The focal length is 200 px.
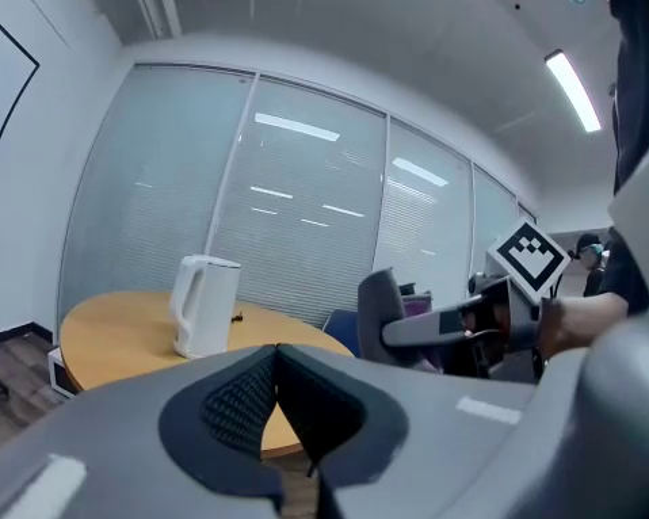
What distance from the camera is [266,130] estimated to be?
1.181 m

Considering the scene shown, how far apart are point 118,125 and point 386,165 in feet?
6.656

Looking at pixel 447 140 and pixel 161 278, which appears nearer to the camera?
pixel 161 278

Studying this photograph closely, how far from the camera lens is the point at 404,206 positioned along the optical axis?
5.065 feet

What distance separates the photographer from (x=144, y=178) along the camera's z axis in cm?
91.3

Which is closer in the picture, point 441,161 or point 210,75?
point 210,75

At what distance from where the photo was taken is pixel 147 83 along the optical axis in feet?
2.761

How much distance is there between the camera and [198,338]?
0.414 metres

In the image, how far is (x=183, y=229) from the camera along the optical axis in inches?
40.33

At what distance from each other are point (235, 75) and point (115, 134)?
992mm

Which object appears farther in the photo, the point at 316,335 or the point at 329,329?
the point at 329,329

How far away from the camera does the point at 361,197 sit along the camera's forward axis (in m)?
1.415

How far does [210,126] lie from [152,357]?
1374 mm

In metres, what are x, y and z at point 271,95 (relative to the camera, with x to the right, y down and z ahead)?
(-0.332, -1.190, 1.186)

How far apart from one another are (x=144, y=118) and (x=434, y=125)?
2.466m

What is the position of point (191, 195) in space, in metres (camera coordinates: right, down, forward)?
(-0.796, -0.389, 1.034)

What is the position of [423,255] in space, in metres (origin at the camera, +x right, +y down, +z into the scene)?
(0.790, -0.026, 1.612)

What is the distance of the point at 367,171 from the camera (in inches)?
56.45

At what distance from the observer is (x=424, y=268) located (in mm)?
1620

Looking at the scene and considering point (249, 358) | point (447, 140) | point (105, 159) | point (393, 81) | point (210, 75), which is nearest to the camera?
point (249, 358)

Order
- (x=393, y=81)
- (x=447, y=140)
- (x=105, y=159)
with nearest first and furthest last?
(x=105, y=159) → (x=393, y=81) → (x=447, y=140)

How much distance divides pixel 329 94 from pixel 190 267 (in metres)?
1.660

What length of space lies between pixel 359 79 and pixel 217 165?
1453 millimetres
